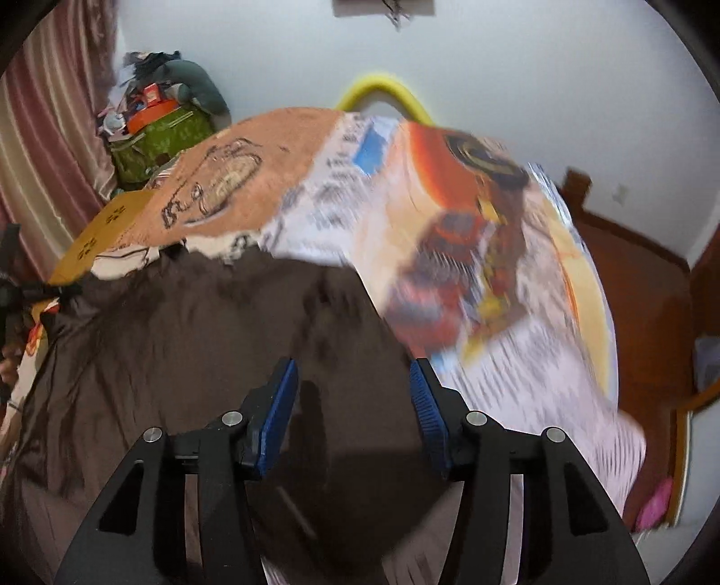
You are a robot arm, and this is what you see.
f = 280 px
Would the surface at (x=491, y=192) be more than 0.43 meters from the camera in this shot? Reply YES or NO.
NO
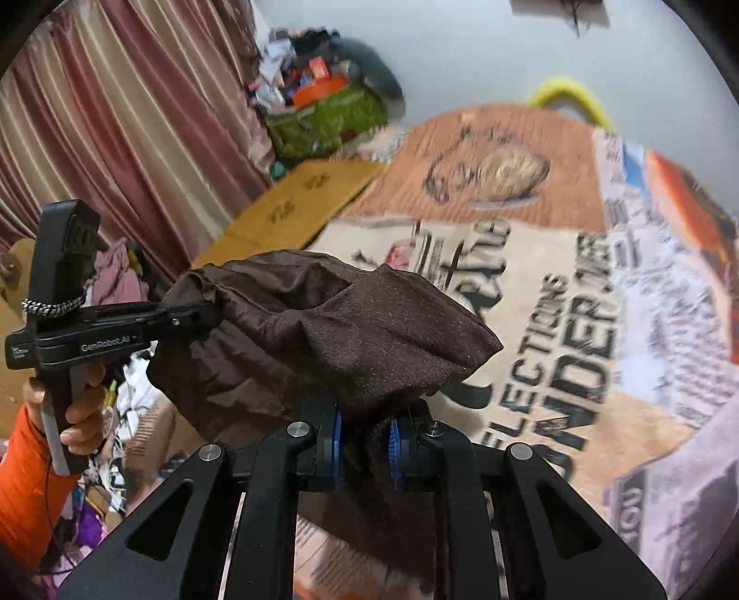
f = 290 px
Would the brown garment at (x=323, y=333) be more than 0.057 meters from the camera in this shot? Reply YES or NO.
YES
